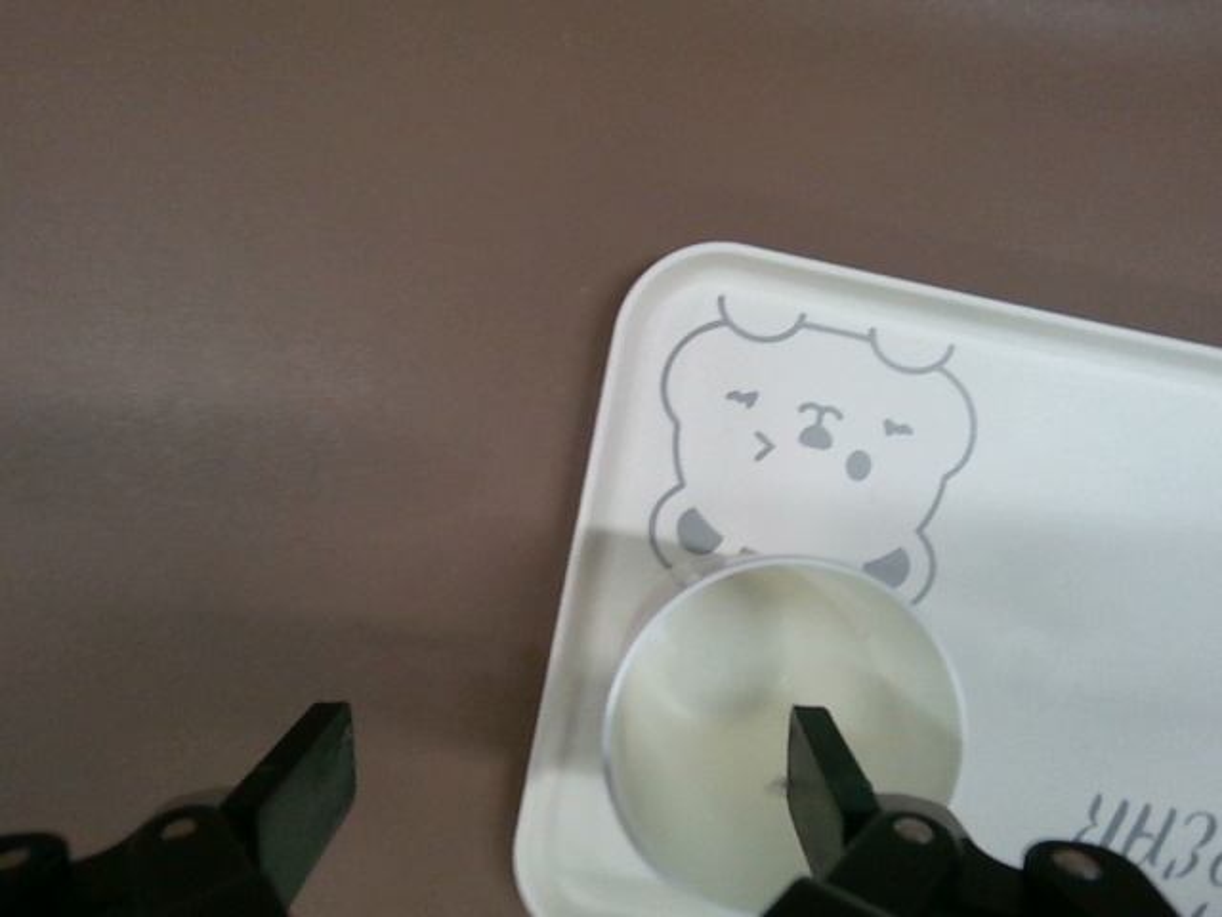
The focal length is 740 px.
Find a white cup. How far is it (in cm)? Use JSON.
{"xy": [770, 635], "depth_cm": 23.2}
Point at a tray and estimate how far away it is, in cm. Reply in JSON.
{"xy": [1016, 469], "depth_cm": 24.3}
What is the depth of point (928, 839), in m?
0.10
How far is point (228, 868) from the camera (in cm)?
9.3
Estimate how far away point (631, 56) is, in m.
0.24
